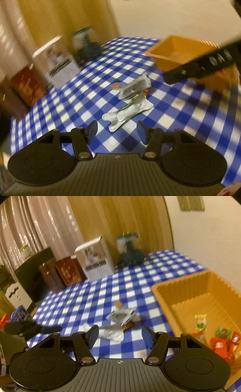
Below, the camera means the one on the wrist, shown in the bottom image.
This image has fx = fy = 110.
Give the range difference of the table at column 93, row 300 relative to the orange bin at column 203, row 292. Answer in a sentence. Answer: The gap is 0.158 m.
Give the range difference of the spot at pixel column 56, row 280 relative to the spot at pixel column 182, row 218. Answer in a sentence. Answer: The gap is 0.194 m.
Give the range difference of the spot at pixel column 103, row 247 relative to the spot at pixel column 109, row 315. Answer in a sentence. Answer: The gap is 0.155 m.
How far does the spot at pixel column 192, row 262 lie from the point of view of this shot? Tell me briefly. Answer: 0.431 m from the camera.
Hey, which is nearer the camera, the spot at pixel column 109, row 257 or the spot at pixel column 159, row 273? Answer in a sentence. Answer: Pretty sure it's the spot at pixel column 159, row 273.
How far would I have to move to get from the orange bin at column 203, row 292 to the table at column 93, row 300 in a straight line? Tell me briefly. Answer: Around 0.393 m.
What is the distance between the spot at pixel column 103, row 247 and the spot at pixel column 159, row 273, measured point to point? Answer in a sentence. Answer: The distance is about 0.275 m.
